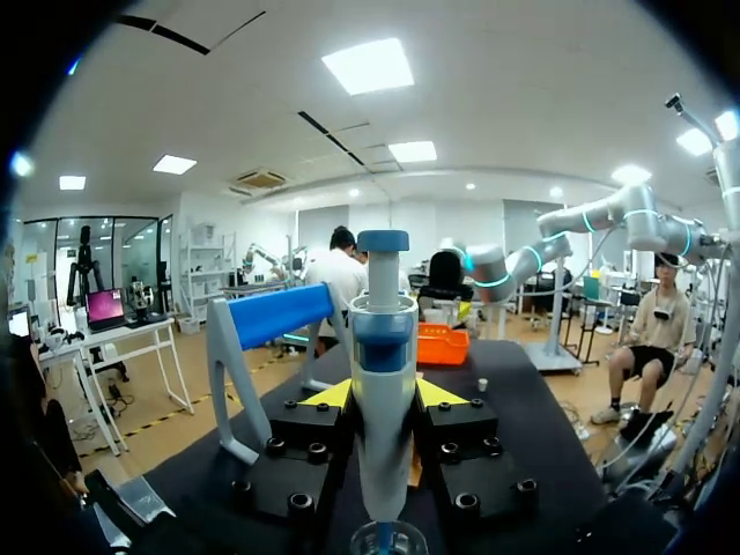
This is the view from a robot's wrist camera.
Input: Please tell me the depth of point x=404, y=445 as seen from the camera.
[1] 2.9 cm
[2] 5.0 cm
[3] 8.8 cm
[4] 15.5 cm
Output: [3]
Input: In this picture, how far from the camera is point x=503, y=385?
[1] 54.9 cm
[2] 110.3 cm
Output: [1]
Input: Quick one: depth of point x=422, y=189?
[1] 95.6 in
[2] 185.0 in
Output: [2]
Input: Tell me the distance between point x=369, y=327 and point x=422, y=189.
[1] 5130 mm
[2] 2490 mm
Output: [1]
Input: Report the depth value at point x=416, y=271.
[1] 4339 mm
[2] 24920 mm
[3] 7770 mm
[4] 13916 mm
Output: [1]
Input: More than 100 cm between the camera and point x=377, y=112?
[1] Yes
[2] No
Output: [1]
